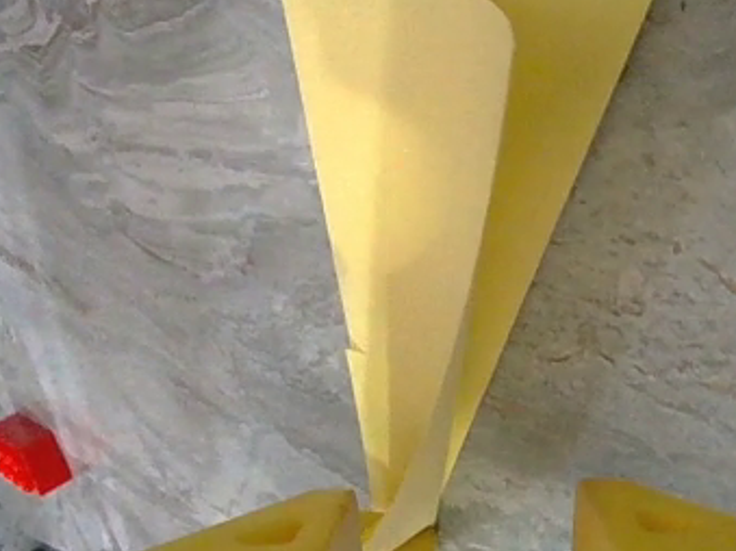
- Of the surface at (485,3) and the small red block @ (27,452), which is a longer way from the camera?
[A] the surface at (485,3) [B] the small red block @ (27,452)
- [B]
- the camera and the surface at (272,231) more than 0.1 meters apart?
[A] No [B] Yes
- [B]
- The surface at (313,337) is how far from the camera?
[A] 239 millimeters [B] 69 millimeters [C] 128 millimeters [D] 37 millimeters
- [A]
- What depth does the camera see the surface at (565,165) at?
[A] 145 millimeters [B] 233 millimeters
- [A]
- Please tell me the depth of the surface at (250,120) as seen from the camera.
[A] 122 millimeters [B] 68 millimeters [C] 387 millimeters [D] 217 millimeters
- [D]
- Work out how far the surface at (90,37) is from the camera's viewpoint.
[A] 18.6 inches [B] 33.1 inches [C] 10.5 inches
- [C]
